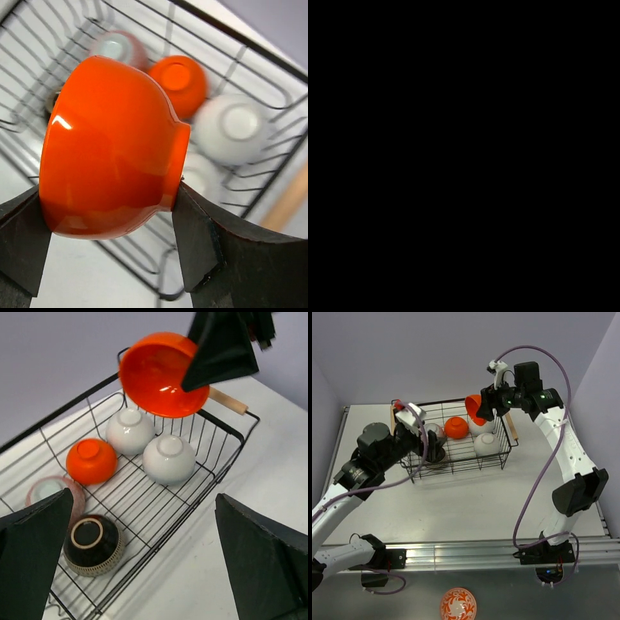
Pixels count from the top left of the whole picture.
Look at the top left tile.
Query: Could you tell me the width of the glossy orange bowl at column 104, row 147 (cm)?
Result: 7 centimetres
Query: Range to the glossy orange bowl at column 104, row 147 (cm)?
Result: 11 centimetres
